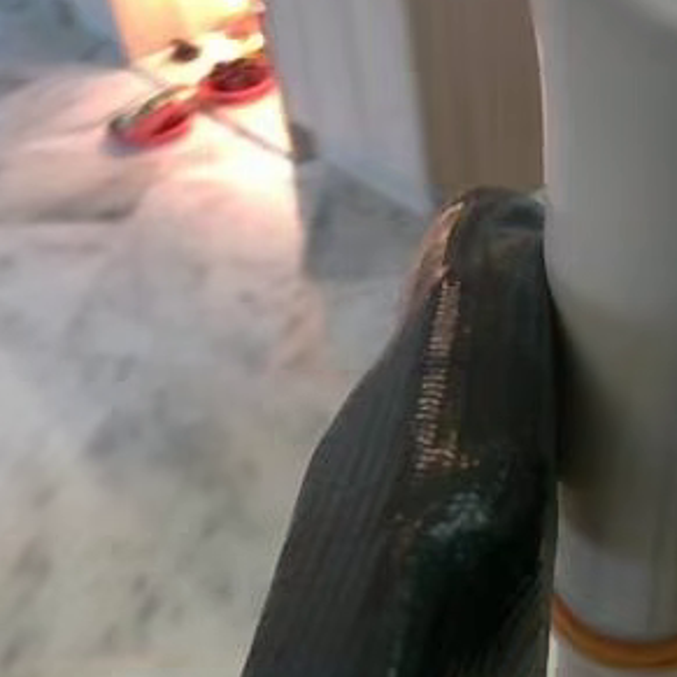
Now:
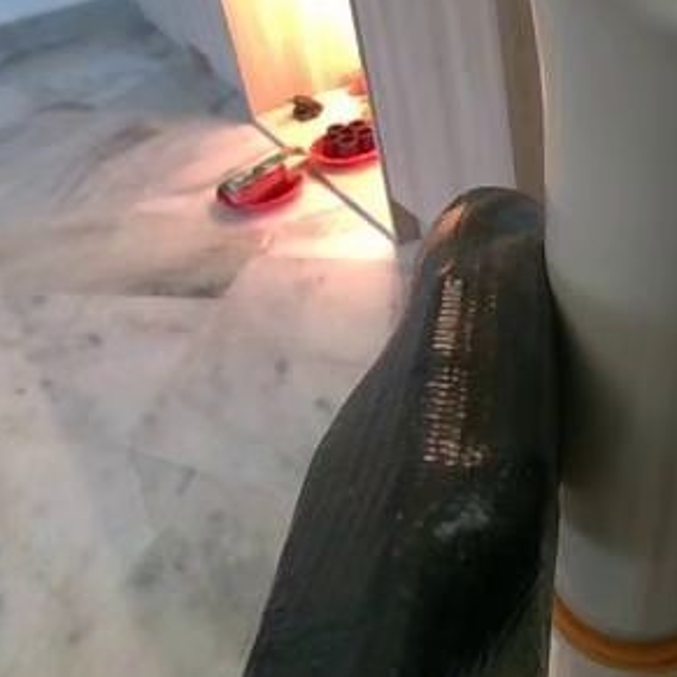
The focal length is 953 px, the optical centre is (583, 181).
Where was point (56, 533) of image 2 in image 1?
[6, 422]
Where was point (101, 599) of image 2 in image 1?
[62, 467]
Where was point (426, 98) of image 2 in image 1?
[327, 17]
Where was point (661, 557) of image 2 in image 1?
on the gripper
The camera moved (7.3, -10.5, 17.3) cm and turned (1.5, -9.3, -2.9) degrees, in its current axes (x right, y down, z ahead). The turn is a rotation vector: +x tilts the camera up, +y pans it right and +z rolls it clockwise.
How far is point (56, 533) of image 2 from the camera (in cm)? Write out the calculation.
In image 1: (6, 422)
Lens distortion: small
Without the rotation = (6, 422) rotated by (-1.5, 9.3, 2.9) degrees = (186, 405)
Disparity in x = 186 - 56 = 130 px
Pixels from centre = 186 - 583 = -397 px
Depth = (focal length * move right - pixels from centre * move ahead) / disparity = (953 * 7.3 - (-397) * 17.3) / 130 = (6956.9 - (-6868.1)) / 130 = 13825 / 130 = 106.3 cm
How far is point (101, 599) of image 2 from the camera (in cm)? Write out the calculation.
In image 1: (62, 467)
Lens distortion: small
Without the rotation = (62, 467) rotated by (-1.5, 9.3, 2.9) degrees = (232, 452)
Disparity in y = 452 - 599 = -147 px
Pixels from centre = 452 - 181 = 271 px
Depth = (focal length * move down - pixels from centre * move ahead) / disparity = (953 * (-10.5) - 271 * 17.3) / (-147) = (-10006.5 - 4688.3) / (-147) = -14694.8 / (-147) = 100.0 cm
